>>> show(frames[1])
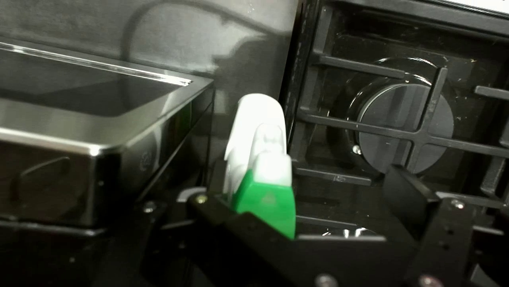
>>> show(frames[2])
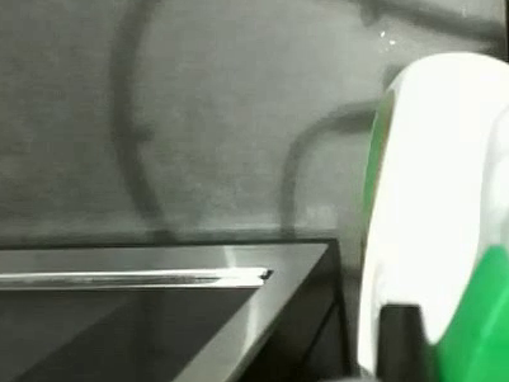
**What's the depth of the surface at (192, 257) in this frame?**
430 mm

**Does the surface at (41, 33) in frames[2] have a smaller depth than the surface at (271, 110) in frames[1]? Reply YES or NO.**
NO

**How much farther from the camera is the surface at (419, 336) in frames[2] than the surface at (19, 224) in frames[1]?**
53 mm

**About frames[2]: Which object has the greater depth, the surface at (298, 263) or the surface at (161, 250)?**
the surface at (161, 250)

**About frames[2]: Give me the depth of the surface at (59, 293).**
404 mm

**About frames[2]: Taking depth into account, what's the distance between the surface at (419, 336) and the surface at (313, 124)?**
320 mm

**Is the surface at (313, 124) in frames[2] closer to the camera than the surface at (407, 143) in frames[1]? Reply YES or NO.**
NO

